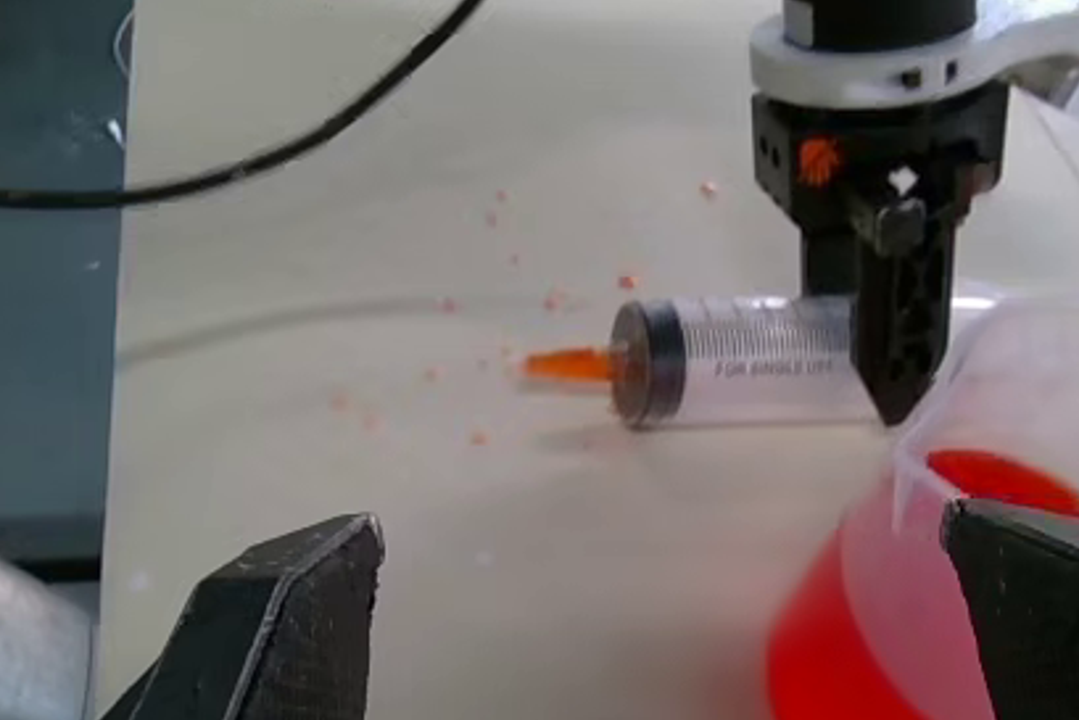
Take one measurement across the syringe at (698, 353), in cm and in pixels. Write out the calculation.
True span ≈ 3.5 cm
Endpoints: (696, 298), (701, 422)
Span in the image = √((701 - 696)² + (422 - 298)²) = 124 px
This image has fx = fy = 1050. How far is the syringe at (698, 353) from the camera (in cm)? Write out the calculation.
Distance from the camera = focal length × true span / span in the image = 1050 × 3.5 / 124 = 29.6 cm
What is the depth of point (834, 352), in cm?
29.6
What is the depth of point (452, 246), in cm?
33.6
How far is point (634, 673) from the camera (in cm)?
26.0
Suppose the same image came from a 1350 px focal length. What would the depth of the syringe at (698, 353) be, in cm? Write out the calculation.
Distance from the camera = focal length × true span / span in the image = 1350 × 3.5 / 124 = 38.1 cm
